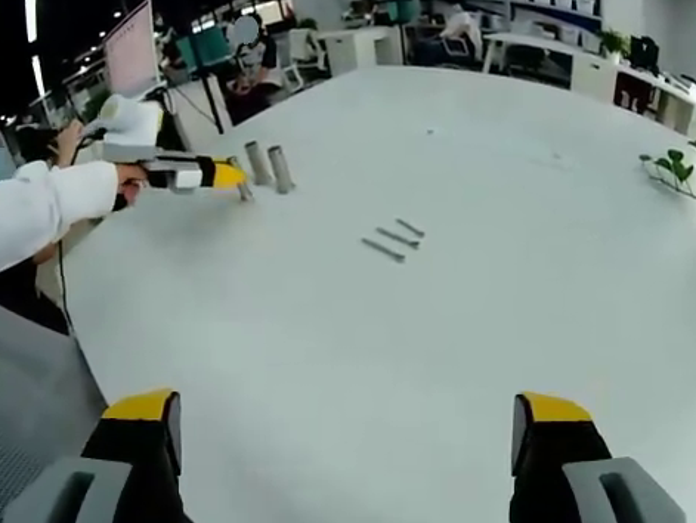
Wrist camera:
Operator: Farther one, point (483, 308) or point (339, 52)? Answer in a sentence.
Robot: I think point (339, 52).
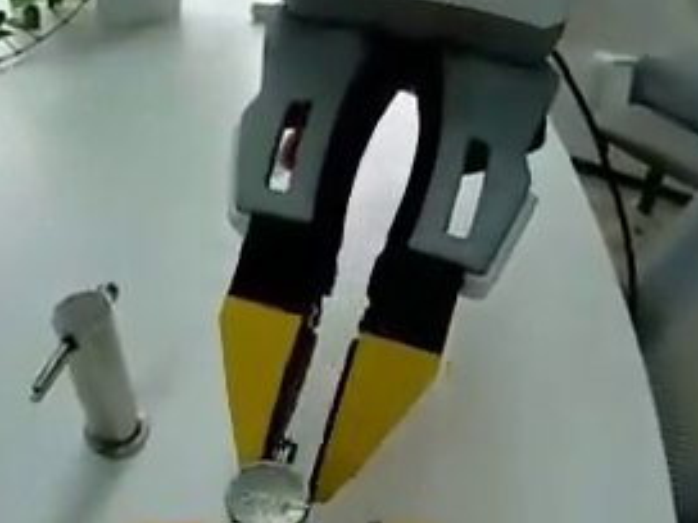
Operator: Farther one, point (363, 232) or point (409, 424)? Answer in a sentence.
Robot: I think point (363, 232).
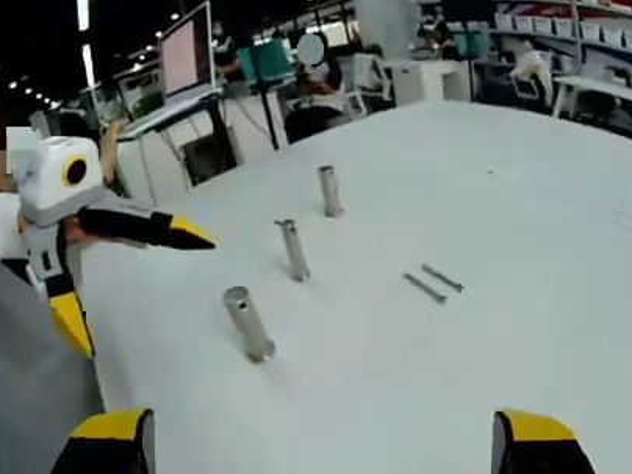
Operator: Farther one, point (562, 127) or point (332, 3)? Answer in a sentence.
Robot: I think point (332, 3).
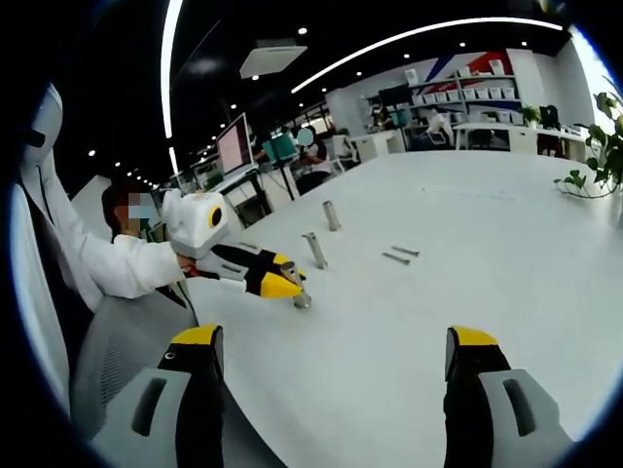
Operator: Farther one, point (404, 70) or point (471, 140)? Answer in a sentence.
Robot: I think point (404, 70).
